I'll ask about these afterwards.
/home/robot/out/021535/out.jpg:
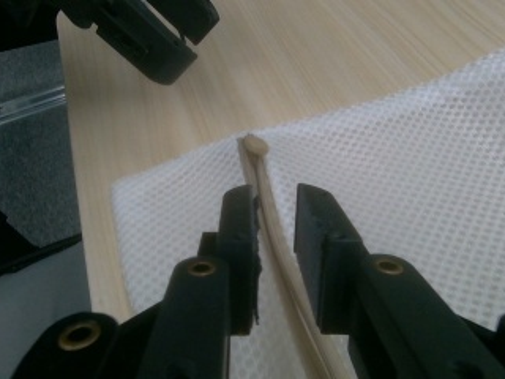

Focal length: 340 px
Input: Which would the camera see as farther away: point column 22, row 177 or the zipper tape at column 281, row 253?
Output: Point column 22, row 177
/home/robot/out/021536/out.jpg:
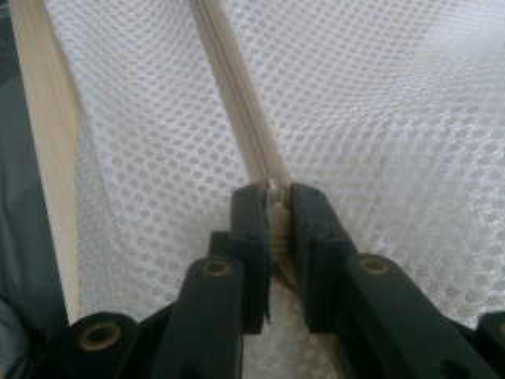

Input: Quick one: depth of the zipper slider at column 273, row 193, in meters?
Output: 0.100 metres
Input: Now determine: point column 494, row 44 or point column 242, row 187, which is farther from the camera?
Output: Point column 494, row 44
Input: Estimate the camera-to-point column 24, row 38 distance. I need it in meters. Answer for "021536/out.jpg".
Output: 0.167 metres
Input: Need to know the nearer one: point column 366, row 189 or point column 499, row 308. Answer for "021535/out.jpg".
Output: Point column 499, row 308
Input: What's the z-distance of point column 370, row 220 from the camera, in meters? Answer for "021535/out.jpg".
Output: 0.160 metres
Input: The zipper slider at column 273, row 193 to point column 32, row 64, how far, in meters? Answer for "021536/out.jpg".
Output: 0.143 metres
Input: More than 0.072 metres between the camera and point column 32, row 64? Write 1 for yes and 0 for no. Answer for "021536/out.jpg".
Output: 1
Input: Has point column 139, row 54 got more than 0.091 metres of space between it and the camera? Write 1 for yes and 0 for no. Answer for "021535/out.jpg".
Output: 1
